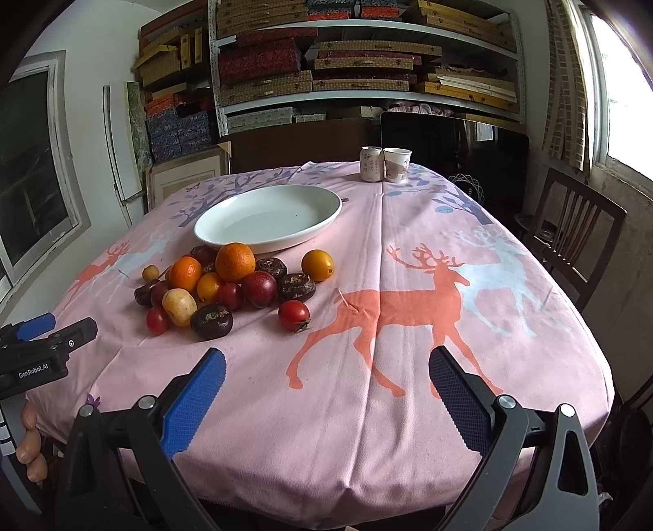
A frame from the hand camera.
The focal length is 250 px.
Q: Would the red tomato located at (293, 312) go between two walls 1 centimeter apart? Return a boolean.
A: false
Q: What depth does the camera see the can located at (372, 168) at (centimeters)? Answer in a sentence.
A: The depth of the can located at (372, 168) is 59.9 centimeters.
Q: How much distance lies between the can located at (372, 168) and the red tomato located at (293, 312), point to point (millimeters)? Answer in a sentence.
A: A straight line from the can located at (372, 168) to the red tomato located at (293, 312) would be 506 millimeters long.
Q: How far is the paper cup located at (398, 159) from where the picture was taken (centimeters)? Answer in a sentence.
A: From where the picture was taken, the paper cup located at (398, 159) is about 56.0 centimeters away.
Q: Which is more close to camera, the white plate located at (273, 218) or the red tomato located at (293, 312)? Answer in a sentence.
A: Of the white plate located at (273, 218) and the red tomato located at (293, 312), the shallower in depth is the red tomato.
